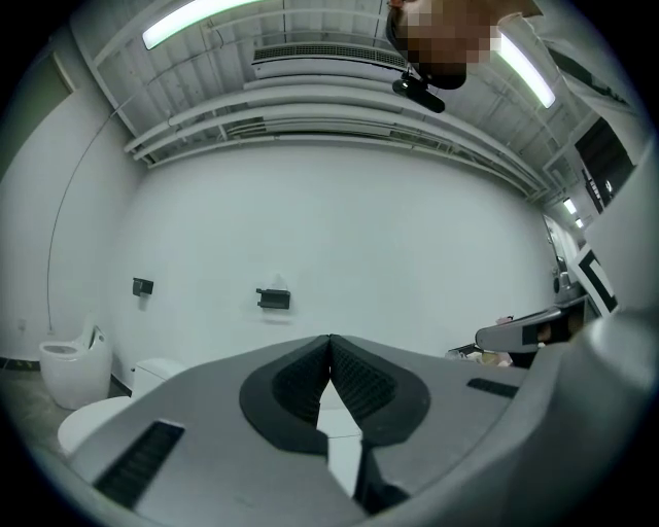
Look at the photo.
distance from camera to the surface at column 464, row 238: 1071 millimetres
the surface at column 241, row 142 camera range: 1236 millimetres
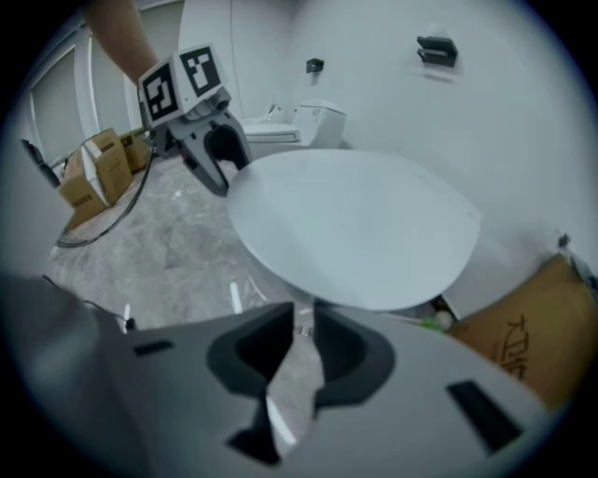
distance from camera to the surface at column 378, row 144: 704 millimetres
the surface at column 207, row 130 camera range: 139 millimetres
